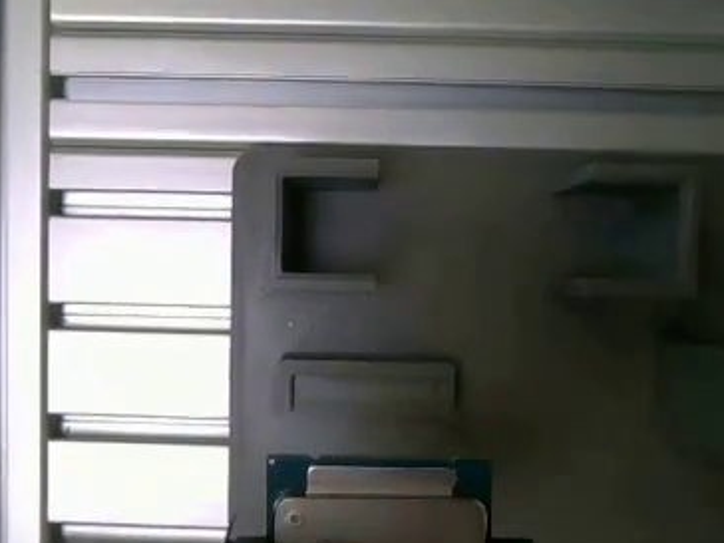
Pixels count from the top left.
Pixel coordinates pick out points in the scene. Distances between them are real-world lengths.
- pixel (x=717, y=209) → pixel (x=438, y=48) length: 109 mm
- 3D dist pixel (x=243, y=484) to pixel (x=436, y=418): 70 mm
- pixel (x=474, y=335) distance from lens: 270 mm
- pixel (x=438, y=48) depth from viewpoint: 277 mm
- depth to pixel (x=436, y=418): 262 mm
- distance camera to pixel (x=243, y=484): 266 mm
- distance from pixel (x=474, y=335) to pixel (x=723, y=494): 103 mm
